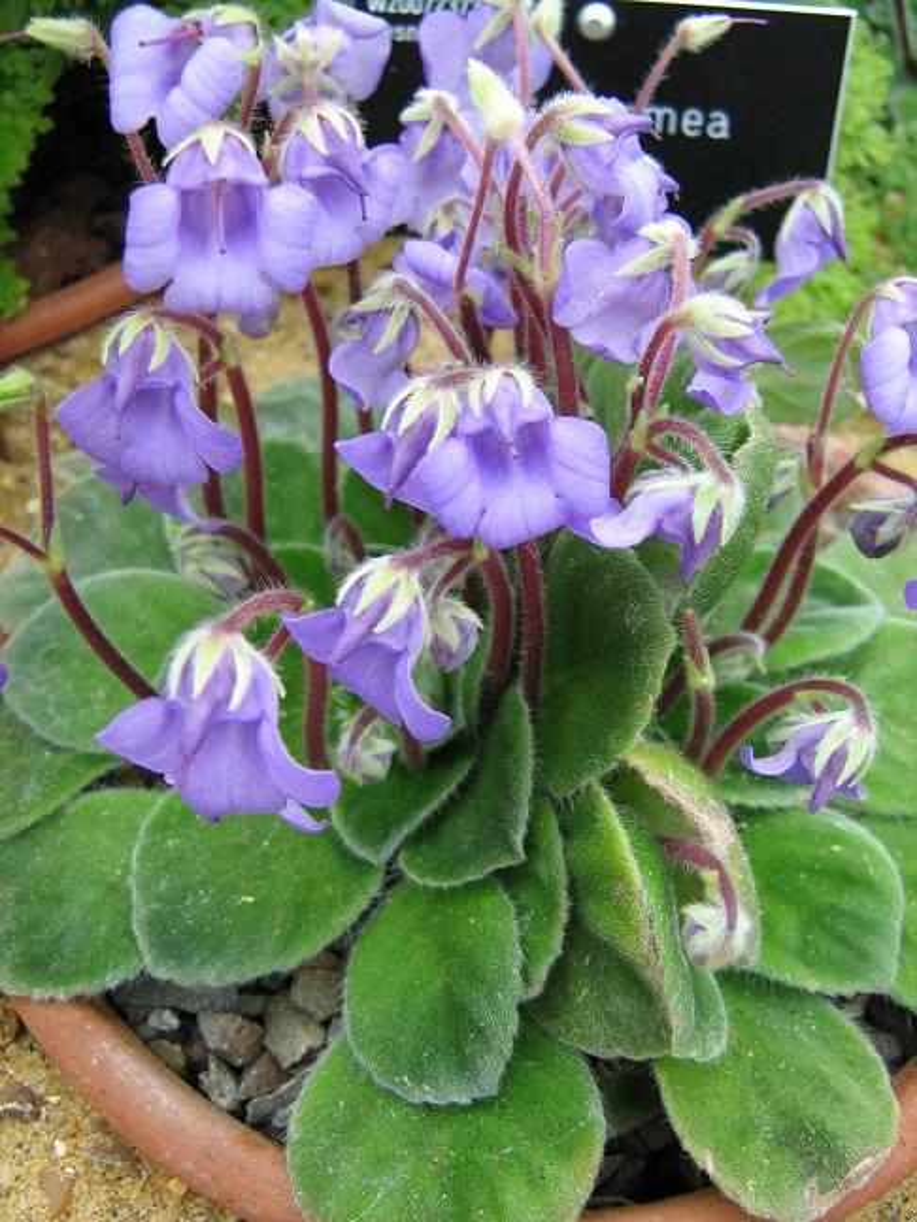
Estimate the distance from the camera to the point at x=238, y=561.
36.2cm
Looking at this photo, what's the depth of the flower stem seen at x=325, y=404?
36.9cm
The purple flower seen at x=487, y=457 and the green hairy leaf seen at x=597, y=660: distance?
6.3cm
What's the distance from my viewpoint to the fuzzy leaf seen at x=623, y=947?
31.8cm
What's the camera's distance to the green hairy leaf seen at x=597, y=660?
34.1cm
